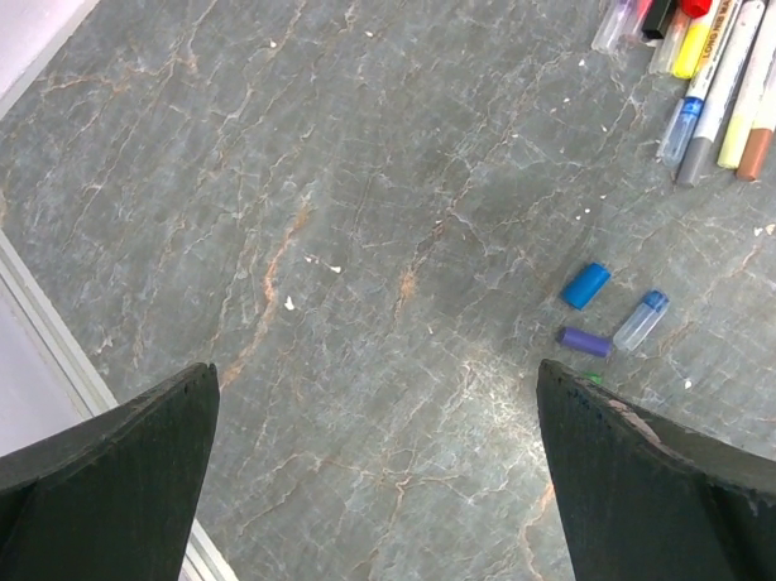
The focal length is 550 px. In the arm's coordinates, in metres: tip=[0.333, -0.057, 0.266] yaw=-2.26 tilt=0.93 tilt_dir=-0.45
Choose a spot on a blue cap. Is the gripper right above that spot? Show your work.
Blue cap: pixel (592, 278)
Going straight down, the gripper lands at: (484, 333)
Gap right in the image: about 0.072 m
Gap up in the image: about 0.037 m
Image right, in the arm's axes = (cos(yaw), sin(yaw)) = (cos(-2.26), sin(-2.26)) = (-0.636, -0.772)
Image up, in the arm's axes = (-sin(yaw), cos(yaw)) = (0.772, -0.636)
Move = gap right * image right + gap up * image up = 0.072 * (-0.636, -0.772) + 0.037 * (0.772, -0.636) = (-0.017, -0.079) m
New position = tip + move = (0.333, -0.057) + (-0.017, -0.079) = (0.316, -0.136) m
Length of the move = sqrt((-0.017)^2 + (-0.079)^2) = 0.081 m
Lined up (within 0.02 m)? 0.081 >= 0.02, so no
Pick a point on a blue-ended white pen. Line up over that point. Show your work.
Blue-ended white pen: pixel (688, 107)
Going straight down, the gripper lands at: (484, 333)
Gap right in the image: about 0.131 m
Gap up in the image: about 0.144 m
Image right, in the arm's axes = (cos(yaw), sin(yaw)) = (cos(-2.26), sin(-2.26)) = (-0.636, -0.772)
Image up, in the arm's axes = (-sin(yaw), cos(yaw)) = (0.772, -0.636)
Move = gap right * image right + gap up * image up = 0.131 * (-0.636, -0.772) + 0.144 * (0.772, -0.636) = (0.028, -0.193) m
New position = tip + move = (0.333, -0.057) + (0.028, -0.193) = (0.361, -0.250) m
Length of the move = sqrt(0.028^2 + (-0.193)^2) = 0.195 m
Already lined up (within 0.02 m)? 0.195 >= 0.02, so no
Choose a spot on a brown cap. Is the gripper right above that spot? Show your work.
Brown cap: pixel (758, 139)
Going straight down, the gripper lands at: (484, 333)
Gap right in the image: about 0.172 m
Gap up in the image: about 0.122 m
Image right, in the arm's axes = (cos(yaw), sin(yaw)) = (cos(-2.26), sin(-2.26)) = (-0.636, -0.772)
Image up, in the arm's axes = (-sin(yaw), cos(yaw)) = (0.772, -0.636)
Move = gap right * image right + gap up * image up = 0.172 * (-0.636, -0.772) + 0.122 * (0.772, -0.636) = (-0.015, -0.210) m
New position = tip + move = (0.333, -0.057) + (-0.015, -0.210) = (0.318, -0.267) m
Length of the move = sqrt((-0.015)^2 + (-0.210)^2) = 0.211 m
Lined up (within 0.02 m)? 0.211 >= 0.02, so no
